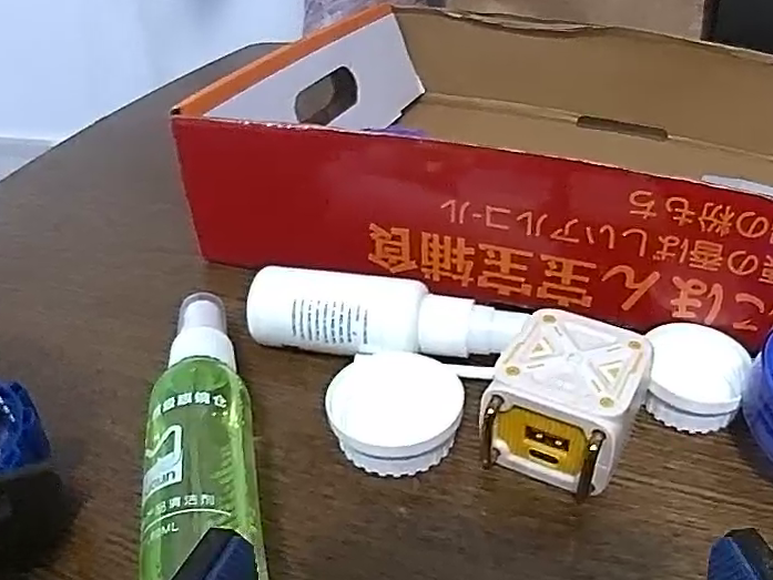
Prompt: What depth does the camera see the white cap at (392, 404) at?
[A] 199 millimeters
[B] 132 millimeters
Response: [A] 199 millimeters

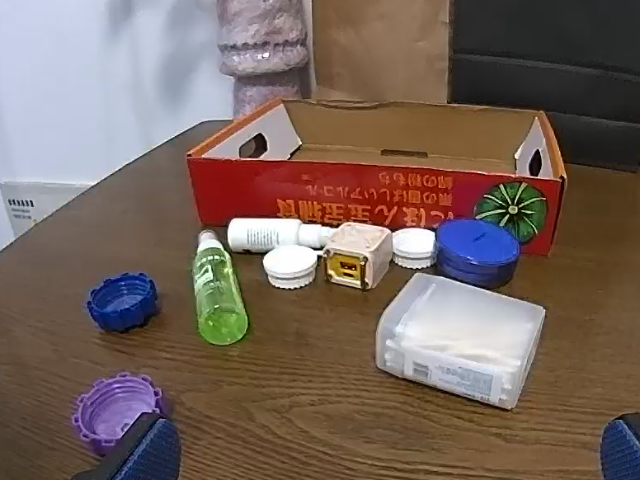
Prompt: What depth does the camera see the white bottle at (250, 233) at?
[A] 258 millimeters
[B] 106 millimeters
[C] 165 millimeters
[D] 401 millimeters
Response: [D] 401 millimeters

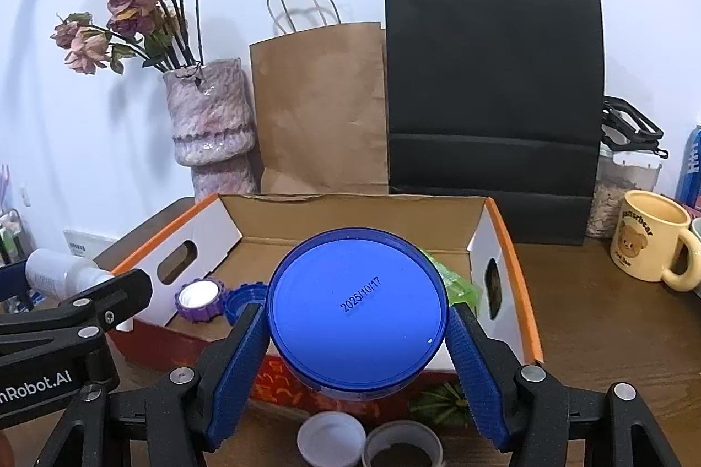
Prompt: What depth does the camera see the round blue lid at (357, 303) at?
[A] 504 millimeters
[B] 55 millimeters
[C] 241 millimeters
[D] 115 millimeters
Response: [D] 115 millimeters

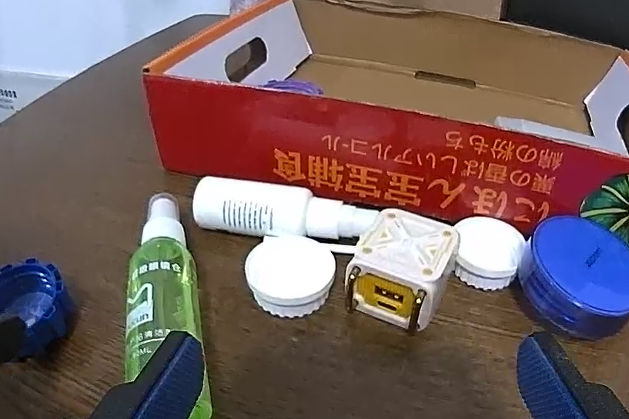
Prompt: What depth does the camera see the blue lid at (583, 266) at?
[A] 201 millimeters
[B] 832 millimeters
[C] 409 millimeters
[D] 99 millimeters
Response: [A] 201 millimeters

